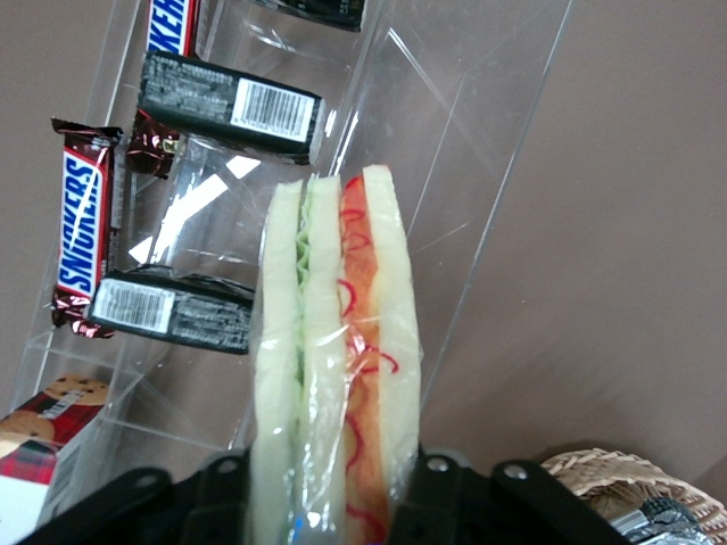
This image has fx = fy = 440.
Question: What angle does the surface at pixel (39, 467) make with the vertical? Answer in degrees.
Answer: 82

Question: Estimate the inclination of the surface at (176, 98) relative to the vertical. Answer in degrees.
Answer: 87

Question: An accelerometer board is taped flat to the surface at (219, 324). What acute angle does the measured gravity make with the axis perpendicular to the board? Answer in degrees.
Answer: 4

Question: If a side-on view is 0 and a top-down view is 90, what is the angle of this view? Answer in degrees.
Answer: 81

